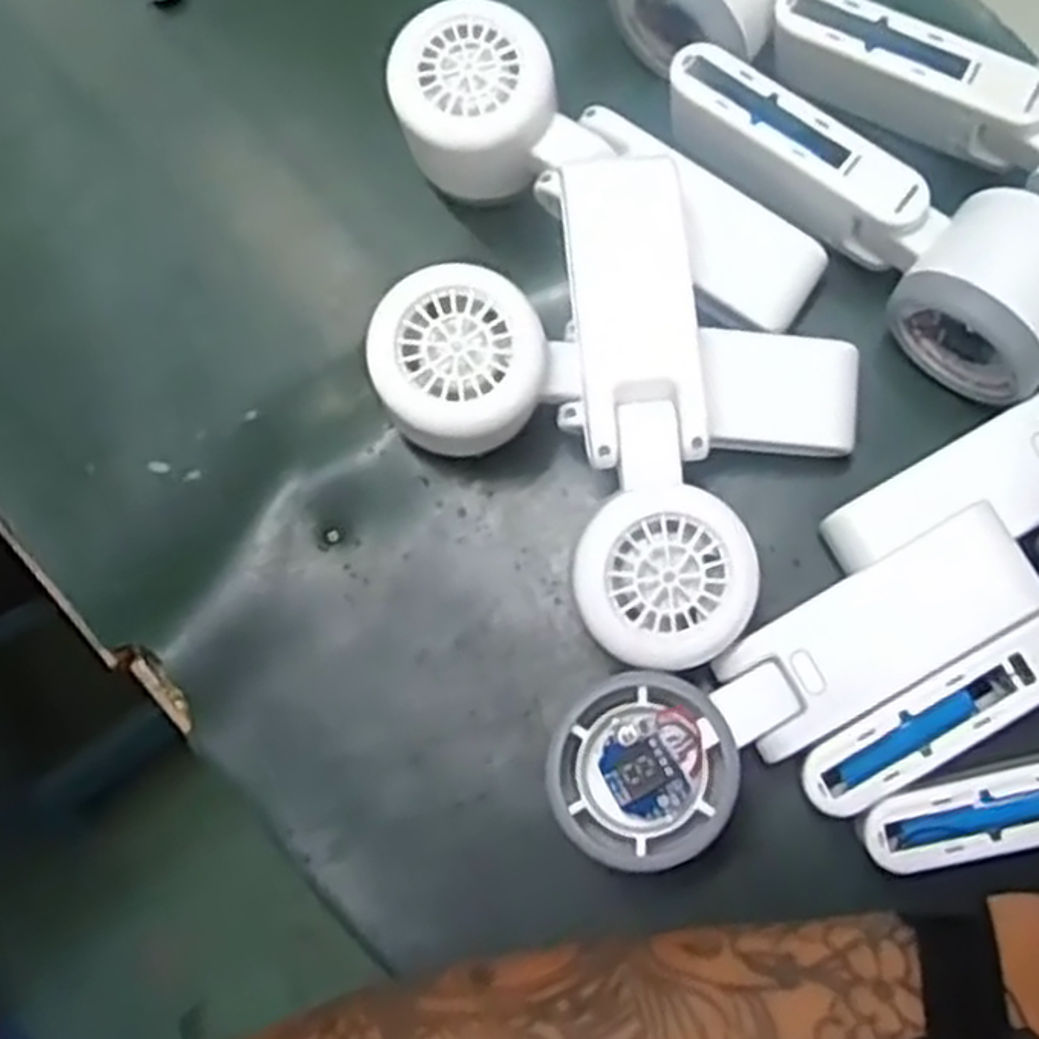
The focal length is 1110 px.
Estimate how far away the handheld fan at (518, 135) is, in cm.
40.5
